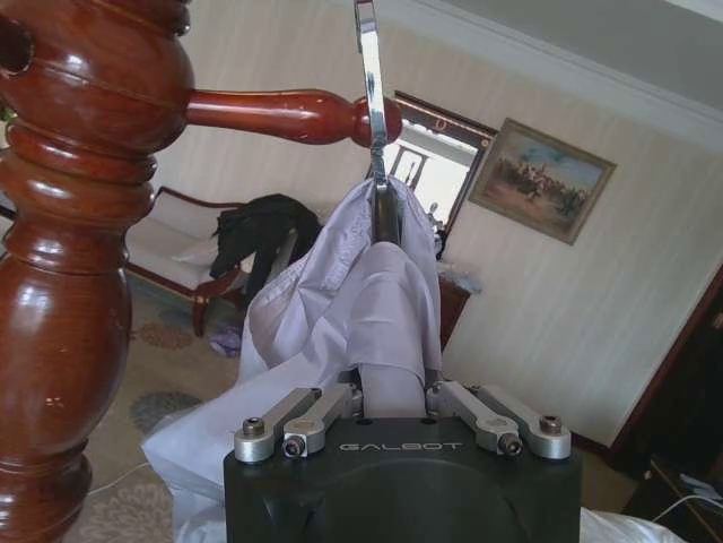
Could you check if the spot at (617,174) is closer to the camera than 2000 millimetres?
No.
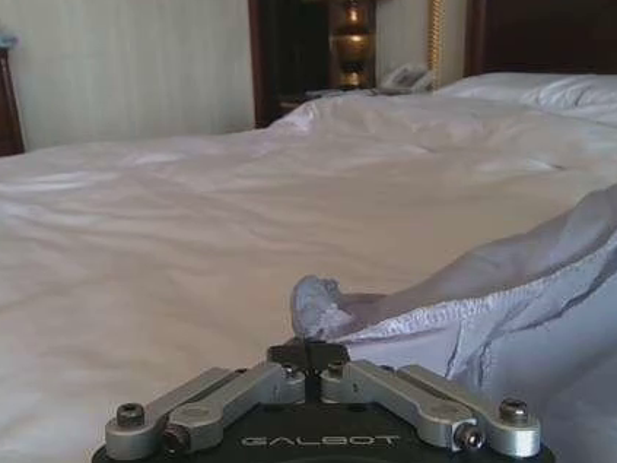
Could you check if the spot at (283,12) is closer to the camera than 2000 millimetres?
No.
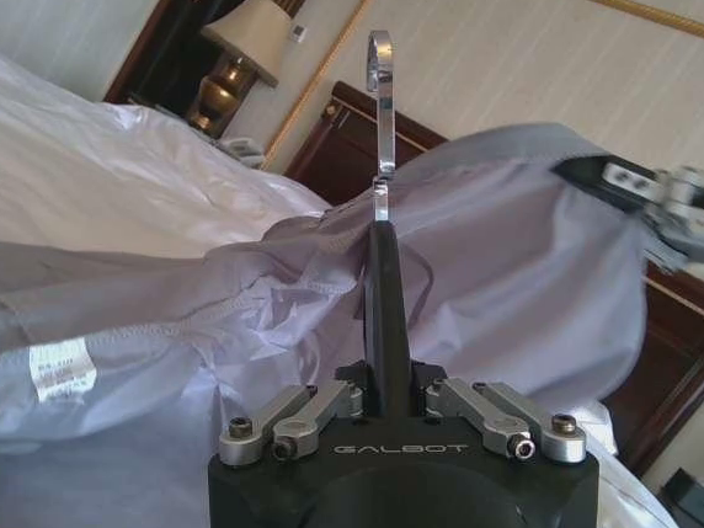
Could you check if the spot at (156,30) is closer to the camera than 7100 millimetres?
Yes.
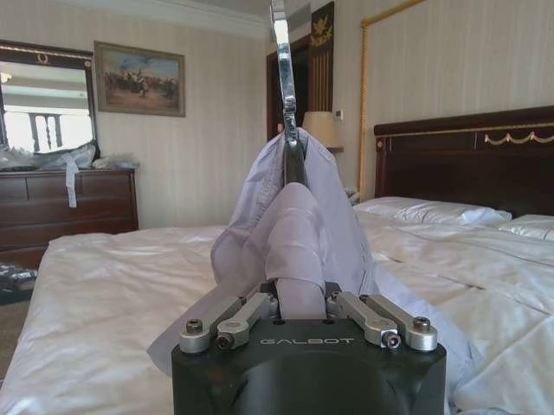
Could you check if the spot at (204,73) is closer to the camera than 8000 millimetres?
Yes.
